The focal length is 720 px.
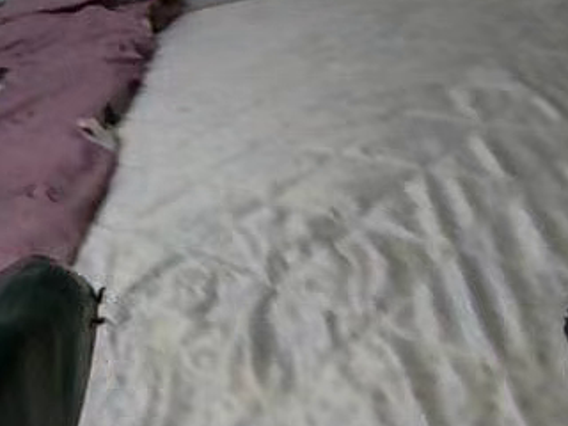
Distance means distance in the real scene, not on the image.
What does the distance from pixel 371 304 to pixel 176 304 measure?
0.503 ft

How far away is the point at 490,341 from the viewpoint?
43.9 cm

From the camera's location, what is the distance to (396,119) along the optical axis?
2.466 ft

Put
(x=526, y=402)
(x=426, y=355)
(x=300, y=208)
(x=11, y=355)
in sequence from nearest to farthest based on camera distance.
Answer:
1. (x=11, y=355)
2. (x=526, y=402)
3. (x=426, y=355)
4. (x=300, y=208)

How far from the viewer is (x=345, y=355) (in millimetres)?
456

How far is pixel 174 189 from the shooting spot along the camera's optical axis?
72.3 cm

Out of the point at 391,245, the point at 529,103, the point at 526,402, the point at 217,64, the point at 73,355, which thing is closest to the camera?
the point at 73,355

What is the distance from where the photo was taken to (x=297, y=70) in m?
0.946

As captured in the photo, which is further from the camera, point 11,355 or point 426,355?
point 426,355

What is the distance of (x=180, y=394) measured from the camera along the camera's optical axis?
1.503 feet

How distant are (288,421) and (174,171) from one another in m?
0.399

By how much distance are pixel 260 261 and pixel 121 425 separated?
18.1cm

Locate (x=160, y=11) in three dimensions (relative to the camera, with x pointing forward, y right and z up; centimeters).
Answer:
(128.8, -21.7, 35.2)

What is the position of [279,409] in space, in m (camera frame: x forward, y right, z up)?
(0.428, -0.003, -0.120)

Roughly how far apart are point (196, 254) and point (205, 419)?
0.644ft

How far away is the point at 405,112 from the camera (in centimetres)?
76.1

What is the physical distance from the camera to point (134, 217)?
0.690 metres

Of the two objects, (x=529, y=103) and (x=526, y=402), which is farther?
(x=529, y=103)

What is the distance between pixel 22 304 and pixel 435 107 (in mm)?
712

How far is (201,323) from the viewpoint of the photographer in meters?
0.519

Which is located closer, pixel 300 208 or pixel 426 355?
pixel 426 355

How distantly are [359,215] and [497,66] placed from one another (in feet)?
1.057

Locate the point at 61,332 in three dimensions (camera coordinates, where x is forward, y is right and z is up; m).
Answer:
(0.086, -0.027, -0.015)
